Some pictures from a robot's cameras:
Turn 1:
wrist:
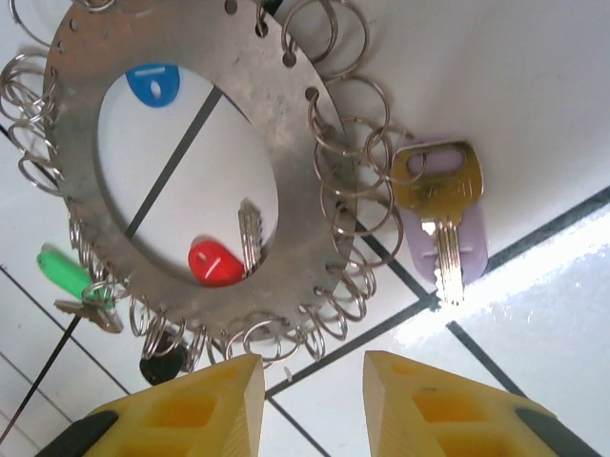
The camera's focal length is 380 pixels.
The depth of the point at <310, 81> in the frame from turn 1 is 107 millimeters.
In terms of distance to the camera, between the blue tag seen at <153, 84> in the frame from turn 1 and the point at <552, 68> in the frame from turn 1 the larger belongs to the blue tag seen at <153, 84> in the frame from turn 1.
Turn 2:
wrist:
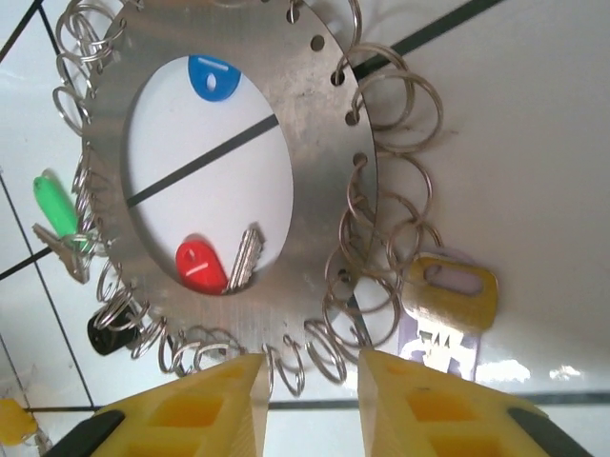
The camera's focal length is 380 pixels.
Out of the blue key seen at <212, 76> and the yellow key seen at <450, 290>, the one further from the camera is the blue key.
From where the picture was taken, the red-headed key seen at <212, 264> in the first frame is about 156 millimeters away.
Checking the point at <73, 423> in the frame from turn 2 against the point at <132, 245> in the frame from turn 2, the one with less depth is the point at <132, 245> in the frame from turn 2.
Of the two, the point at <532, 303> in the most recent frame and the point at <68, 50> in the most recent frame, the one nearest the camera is the point at <532, 303> in the most recent frame.
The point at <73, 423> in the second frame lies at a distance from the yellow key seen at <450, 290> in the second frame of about 272 millimeters.
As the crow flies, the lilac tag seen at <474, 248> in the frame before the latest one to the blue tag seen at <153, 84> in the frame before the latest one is 120 millimeters.
